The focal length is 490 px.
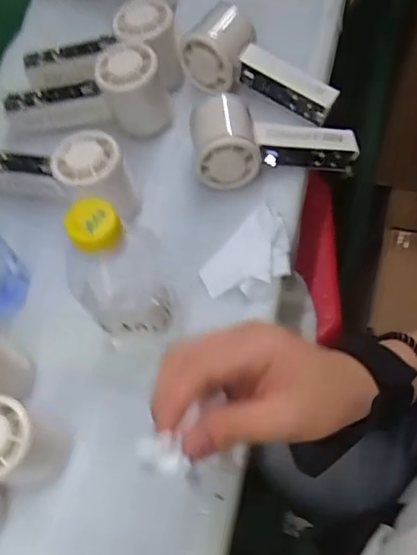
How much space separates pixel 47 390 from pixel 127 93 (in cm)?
26.8

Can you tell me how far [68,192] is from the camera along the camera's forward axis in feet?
1.424

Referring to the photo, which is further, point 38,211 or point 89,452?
point 38,211

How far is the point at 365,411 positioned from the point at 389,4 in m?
0.642

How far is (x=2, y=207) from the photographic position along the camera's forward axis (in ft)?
1.535

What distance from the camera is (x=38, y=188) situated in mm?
450

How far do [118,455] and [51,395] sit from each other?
0.215 feet

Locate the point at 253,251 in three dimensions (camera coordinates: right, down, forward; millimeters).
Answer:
(40, -18, 435)

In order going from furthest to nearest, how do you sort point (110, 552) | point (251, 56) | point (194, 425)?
point (251, 56) → point (110, 552) → point (194, 425)

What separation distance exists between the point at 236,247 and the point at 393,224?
567 millimetres

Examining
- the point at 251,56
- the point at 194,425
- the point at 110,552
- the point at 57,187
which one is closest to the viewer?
the point at 194,425

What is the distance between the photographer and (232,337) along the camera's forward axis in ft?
0.791

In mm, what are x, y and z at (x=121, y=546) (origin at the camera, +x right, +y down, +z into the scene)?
(-62, 192, 321)

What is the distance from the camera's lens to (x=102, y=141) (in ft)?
1.416

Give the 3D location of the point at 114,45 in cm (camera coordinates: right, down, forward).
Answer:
(-8.3, -20.4, 49.7)

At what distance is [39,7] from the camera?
628mm

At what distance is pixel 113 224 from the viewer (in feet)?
0.934

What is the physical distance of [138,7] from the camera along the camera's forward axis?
1.661 feet

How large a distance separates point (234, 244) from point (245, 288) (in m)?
0.049

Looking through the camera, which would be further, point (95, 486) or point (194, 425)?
point (95, 486)

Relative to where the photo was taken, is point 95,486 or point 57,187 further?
point 57,187

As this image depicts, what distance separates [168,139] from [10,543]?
380 mm

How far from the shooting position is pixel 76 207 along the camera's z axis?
28.9 centimetres
